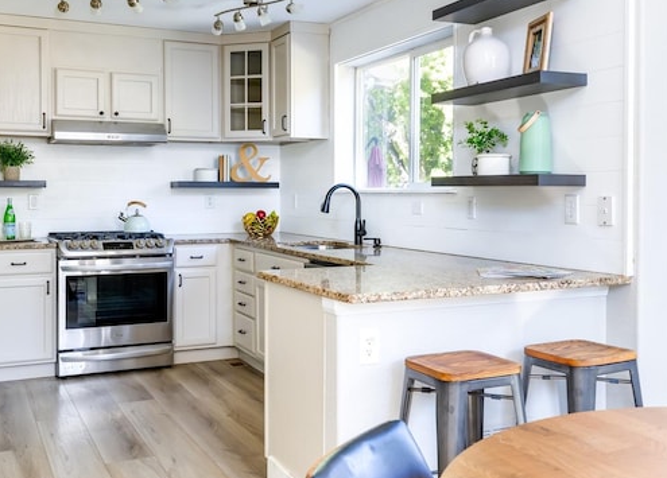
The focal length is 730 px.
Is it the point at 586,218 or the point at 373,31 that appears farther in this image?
the point at 373,31

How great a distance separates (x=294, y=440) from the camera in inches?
109

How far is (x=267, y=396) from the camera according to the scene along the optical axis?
118 inches

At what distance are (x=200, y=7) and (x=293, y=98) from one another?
845 millimetres

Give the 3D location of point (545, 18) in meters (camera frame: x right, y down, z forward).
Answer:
(0.87, -0.91, 2.97)

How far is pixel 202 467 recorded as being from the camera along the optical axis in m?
3.16

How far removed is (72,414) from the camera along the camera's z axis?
3.98m

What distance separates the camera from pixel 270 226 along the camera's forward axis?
537 centimetres

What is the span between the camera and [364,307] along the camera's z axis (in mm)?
2436

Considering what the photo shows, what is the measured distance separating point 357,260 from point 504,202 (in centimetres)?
75

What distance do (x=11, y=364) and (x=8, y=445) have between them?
1312 mm

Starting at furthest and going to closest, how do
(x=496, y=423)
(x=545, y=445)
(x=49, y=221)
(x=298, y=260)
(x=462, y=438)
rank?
(x=49, y=221) → (x=298, y=260) → (x=496, y=423) → (x=462, y=438) → (x=545, y=445)

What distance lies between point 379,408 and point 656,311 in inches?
43.6

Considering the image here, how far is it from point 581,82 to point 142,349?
3369 millimetres

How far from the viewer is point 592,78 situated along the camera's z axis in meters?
2.86

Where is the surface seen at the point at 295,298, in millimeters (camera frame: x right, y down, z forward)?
(-139, 219, 2720)

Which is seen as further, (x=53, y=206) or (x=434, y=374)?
(x=53, y=206)

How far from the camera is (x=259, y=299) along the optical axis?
475 centimetres

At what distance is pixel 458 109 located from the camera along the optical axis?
369 cm

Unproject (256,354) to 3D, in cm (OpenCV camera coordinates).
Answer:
(-50, 75, 480)

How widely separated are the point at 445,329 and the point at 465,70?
1.28m

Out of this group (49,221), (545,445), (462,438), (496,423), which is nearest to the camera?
(545,445)

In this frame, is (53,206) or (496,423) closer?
(496,423)
